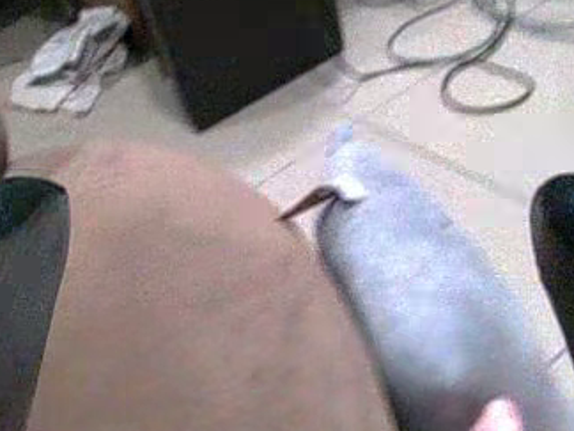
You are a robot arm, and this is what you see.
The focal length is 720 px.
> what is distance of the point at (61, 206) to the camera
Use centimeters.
10.2cm
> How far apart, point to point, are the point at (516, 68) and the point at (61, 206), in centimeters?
132.7cm
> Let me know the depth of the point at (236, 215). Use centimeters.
59.4cm
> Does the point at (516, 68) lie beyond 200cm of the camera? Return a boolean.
false
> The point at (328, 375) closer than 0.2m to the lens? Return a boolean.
false
